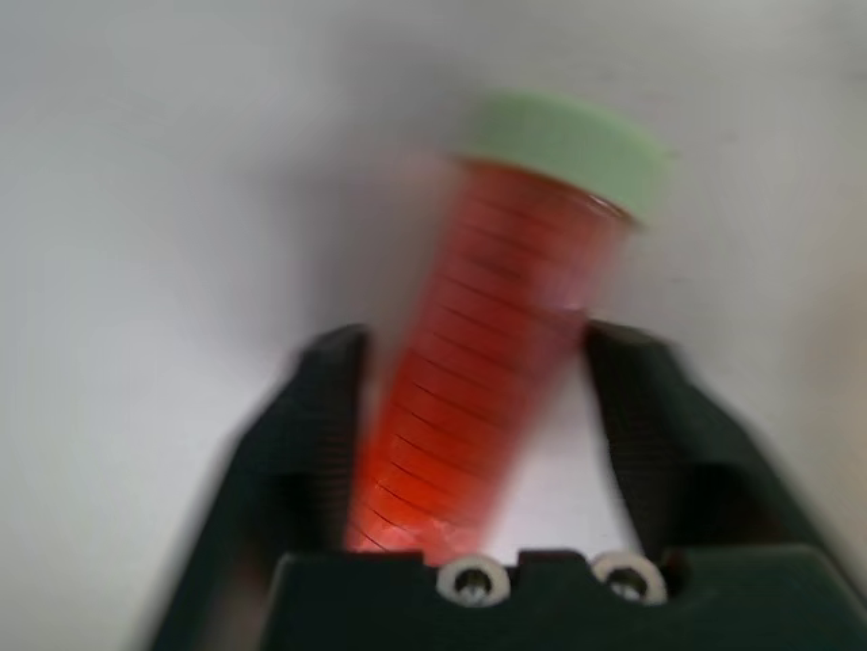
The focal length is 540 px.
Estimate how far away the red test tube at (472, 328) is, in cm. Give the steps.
Actual size ≈ 3.0 cm
Edges: (416, 310), (566, 360)
Apparent size = √((566 − 416)² + (360 − 310)²) = 158 px
Depth = focal length × actual size ÷ apparent size = 540 × 3.0 ÷ 158 = 10.3 cm
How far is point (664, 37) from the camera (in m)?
0.097
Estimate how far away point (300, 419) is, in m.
0.076
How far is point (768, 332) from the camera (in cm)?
10.7
